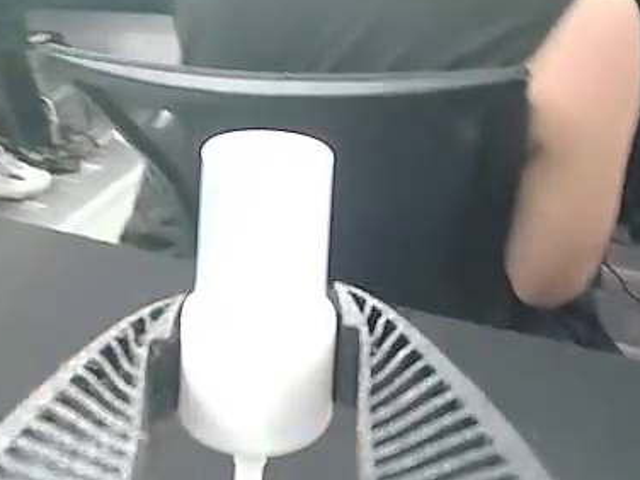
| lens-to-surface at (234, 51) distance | 67.9 centimeters |
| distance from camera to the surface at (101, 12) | 244.0 centimeters |
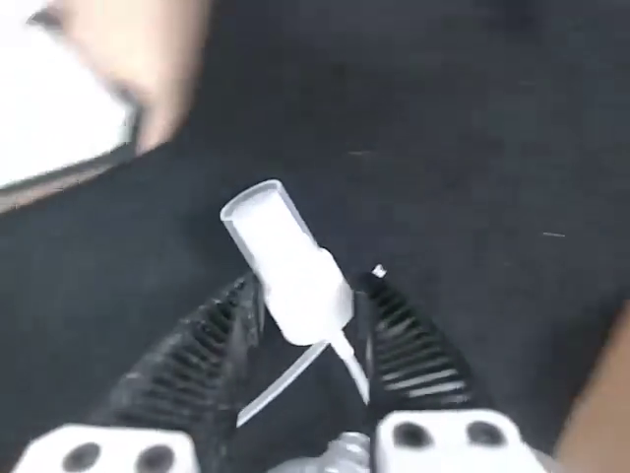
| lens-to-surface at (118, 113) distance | 12.0 centimeters |
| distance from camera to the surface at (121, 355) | 14.1 centimeters |
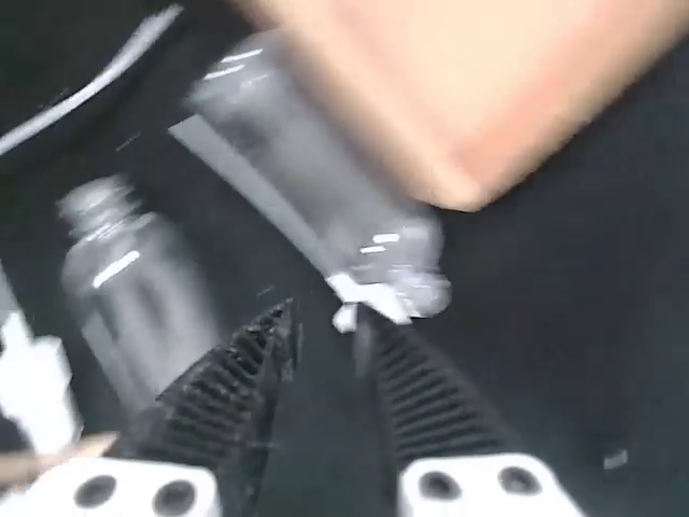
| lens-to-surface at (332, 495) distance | 22.7 centimeters |
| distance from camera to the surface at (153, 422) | 9.0 centimeters |
